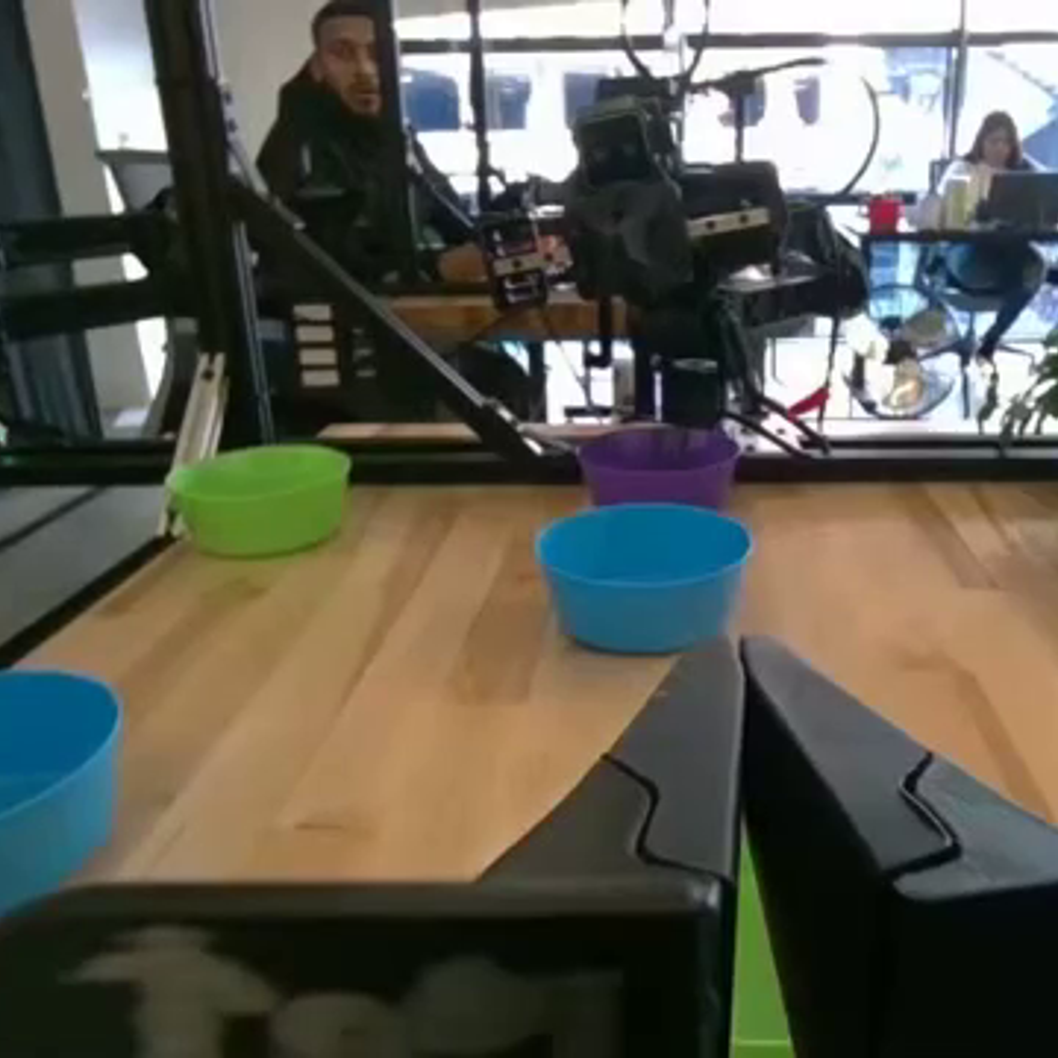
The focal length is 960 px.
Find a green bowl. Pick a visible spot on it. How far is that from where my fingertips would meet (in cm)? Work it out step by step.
Where the fingertips would meet: pixel (755, 688), depth ~ 10.9 cm
Green bowl: pixel (254, 498), depth ~ 61.3 cm
Forward = object depth - fingertip depth = 61.3 - 10.9 = 50.4 cm
Right of the fingertips ~ -27.2 cm
Down from the fingertips ~ -3.6 cm
Distance = sqrt(forward**2 + right**2 + down**2) = sqrt(50.4**2 + (-27.2)**2 + (-3.6)**2) = 57.4 cm
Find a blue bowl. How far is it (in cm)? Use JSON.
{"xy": [642, 559], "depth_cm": 58.3}
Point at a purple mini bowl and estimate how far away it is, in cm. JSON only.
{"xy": [642, 474], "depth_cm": 64.3}
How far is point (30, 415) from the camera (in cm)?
81.0
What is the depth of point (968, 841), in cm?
6.2
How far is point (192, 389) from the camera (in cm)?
72.4
